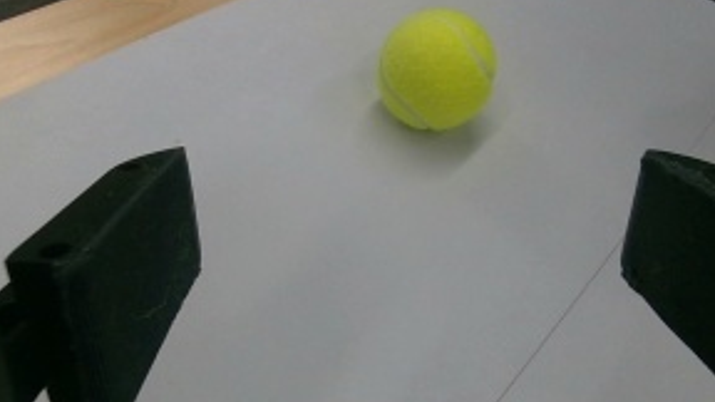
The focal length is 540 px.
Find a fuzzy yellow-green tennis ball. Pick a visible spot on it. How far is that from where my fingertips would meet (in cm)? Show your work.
Where the fingertips would meet: pixel (400, 202), depth ≈ 10.8 cm
Fuzzy yellow-green tennis ball: pixel (438, 70), depth ≈ 27.7 cm
Ahead = object depth - fingertip depth = 27.7 - 10.8 = 16.9 cm
Right of the fingertips ≈ 2.7 cm
Down from the fingertips ≈ -7.5 cm
Total distance = √(ahead² + right² + down²) = √(16.9² + 2.7² + (-7.5)²) = 18.7 cm
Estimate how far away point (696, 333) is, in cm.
8.4
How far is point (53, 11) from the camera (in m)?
0.38
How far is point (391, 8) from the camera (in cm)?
39.4
